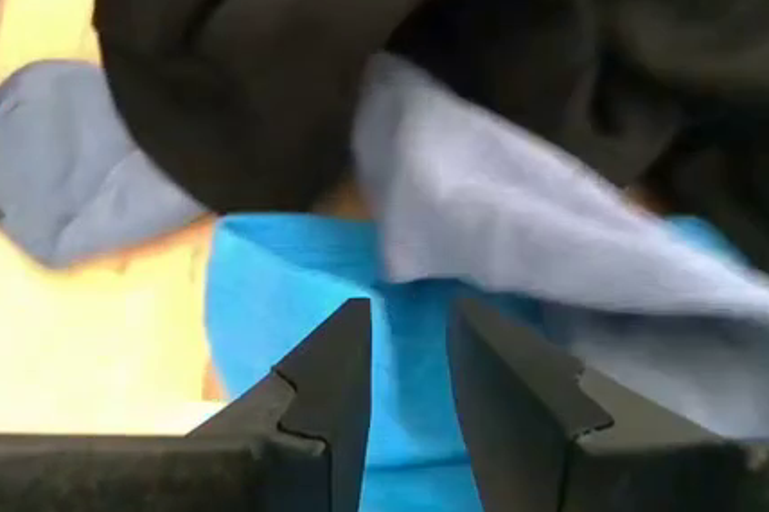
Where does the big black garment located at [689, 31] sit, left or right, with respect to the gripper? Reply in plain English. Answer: To reach the big black garment located at [689, 31], the hand has to go right.
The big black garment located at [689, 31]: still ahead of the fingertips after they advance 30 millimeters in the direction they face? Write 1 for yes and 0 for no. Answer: 1
